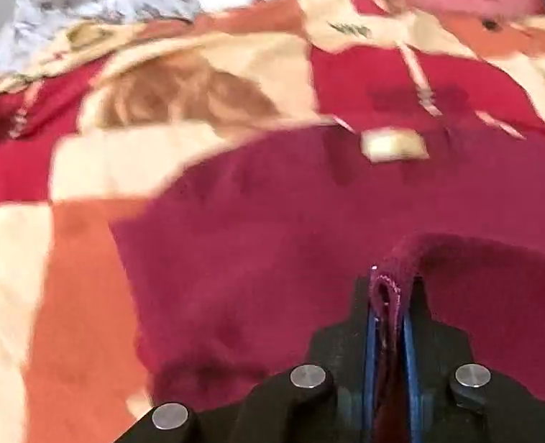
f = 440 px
**Question:** the point at (165, 83) further than 30 cm from cam
Return a boolean.
**Answer:** true

**Question:** Depth to the small tan label at (394, 146), please.
**Answer:** 32.4 cm

**Question:** depth of the dark red garment at (425, 219)
**Answer:** 29.5 cm

**Question:** How far away does the point at (251, 365) sit from the point where this was shot?
**Answer:** 23.1 cm

**Question:** i need the depth for the point at (299, 397)
**Answer:** 7.3 cm

**Question:** closest to cam between the point at (346, 83) and the point at (266, 121)?
**Answer:** the point at (266, 121)

**Question:** What distance is there between the small tan label at (394, 146) and the dark red garment at (425, 219)?
**Answer:** 6.5 cm

**Question:** How far is the point at (197, 298) from me, looking through this camera?
**Answer:** 25.6 cm

